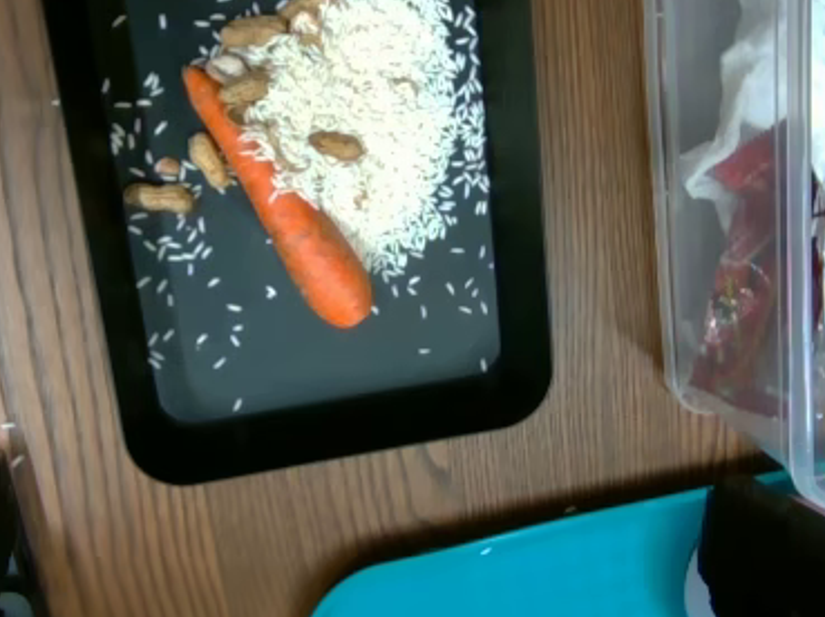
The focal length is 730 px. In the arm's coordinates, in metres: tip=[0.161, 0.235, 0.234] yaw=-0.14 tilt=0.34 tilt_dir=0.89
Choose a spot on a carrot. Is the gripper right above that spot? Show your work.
Carrot: at (325, 269)
Going straight down, the gripper lands at: (261, 235)
Gap right in the picture ≈ 0.026 m
Gap up in the picture ≈ -0.012 m
Picture right, in the arm's axes = (cos(yaw), sin(yaw)) = (cos(-0.14), sin(-0.14)) = (0.990, -0.140)
Picture up, in the arm's axes = (-sin(yaw), cos(yaw)) = (0.140, 0.990)
Move = gap right · picture right + gap up · picture up = 0.026 · (0.990, -0.140) + (-0.012) · (0.140, 0.990) = (0.024, -0.016) m
New position = tip + move = (0.161, 0.235) + (0.024, -0.016) = (0.185, 0.219) m
Length of the move = √(0.024² + (-0.016)²) = 0.029 m
Lined up (within 0.02 m)? 0.029 ≥ 0.02, so no
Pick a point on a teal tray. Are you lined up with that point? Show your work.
Teal tray: at (573, 580)
Going straight down, the gripper lands at: (261, 235)
Gap right in the picture ≈ 0.165 m
Gap up in the picture ≈ -0.191 m
Picture right, in the arm's axes = (cos(yaw), sin(yaw)) = (cos(-0.14), sin(-0.14)) = (0.990, -0.140)
Picture up, in the arm's axes = (-sin(yaw), cos(yaw)) = (0.140, 0.990)
Move = gap right · picture right + gap up · picture up = 0.165 · (0.990, -0.140) + (-0.191) · (0.140, 0.990) = (0.137, -0.212) m
New position = tip + move = (0.161, 0.235) + (0.137, -0.212) = (0.298, 0.023) m
Length of the move = √(0.137² + (-0.212)²) = 0.252 m
Lined up (within 0.02 m)? 0.252 ≥ 0.02, so no
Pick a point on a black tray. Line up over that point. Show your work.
Black tray: at (320, 392)
Going straight down, the gripper lands at: (261, 235)
Gap right in the picture ≈ 0.028 m
Gap up in the picture ≈ -0.077 m
Picture right, in the arm's axes = (cos(yaw), sin(yaw)) = (cos(-0.14), sin(-0.14)) = (0.990, -0.140)
Picture up, in the arm's axes = (-sin(yaw), cos(yaw)) = (0.140, 0.990)
Move = gap right · picture right + gap up · picture up = 0.028 · (0.990, -0.140) + (-0.077) · (0.140, 0.990) = (0.017, -0.080) m
New position = tip + move = (0.161, 0.235) + (0.017, -0.080) = (0.178, 0.155) m
Length of the move = √(0.017² + (-0.080)²) = 0.082 m
Lined up before the move (within 0.02 m)? 0.082 ≥ 0.02, so no
